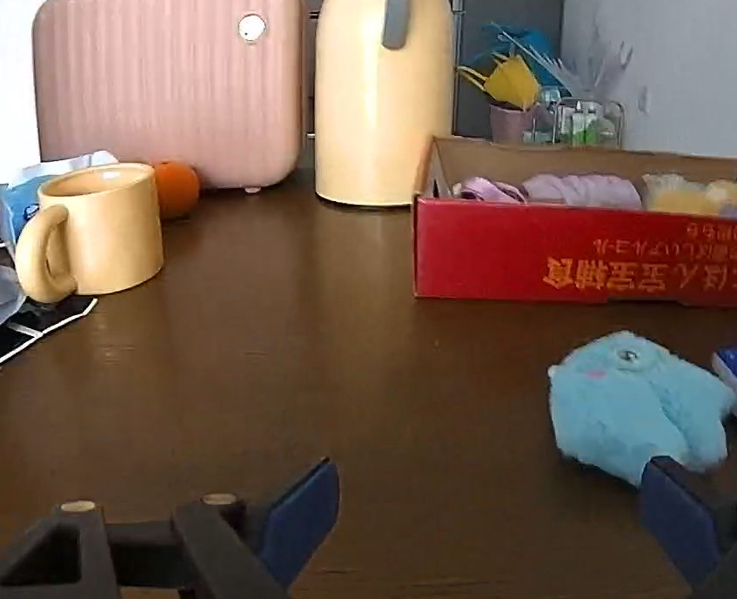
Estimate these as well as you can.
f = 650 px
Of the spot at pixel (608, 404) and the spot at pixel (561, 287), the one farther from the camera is the spot at pixel (561, 287).
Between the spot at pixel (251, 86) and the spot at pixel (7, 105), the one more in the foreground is the spot at pixel (251, 86).
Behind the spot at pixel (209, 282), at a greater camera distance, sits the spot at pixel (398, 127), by 12cm.
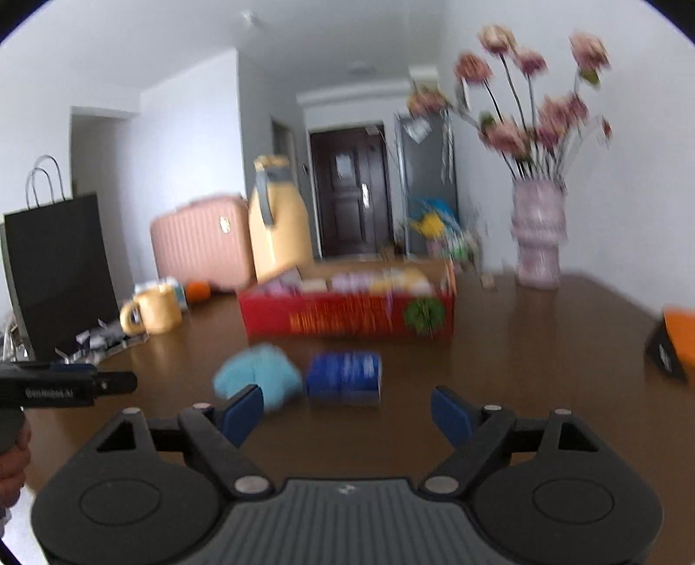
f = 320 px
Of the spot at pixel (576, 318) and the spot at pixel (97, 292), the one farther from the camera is the spot at pixel (97, 292).
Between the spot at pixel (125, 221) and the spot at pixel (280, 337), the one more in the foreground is the spot at pixel (280, 337).
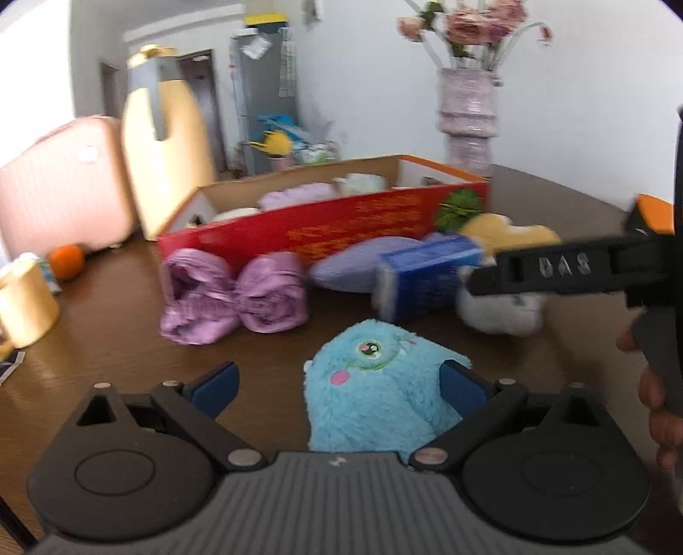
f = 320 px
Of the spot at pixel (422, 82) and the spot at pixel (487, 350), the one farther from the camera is the spot at pixel (422, 82).
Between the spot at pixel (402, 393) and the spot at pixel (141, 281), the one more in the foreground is the spot at pixel (402, 393).
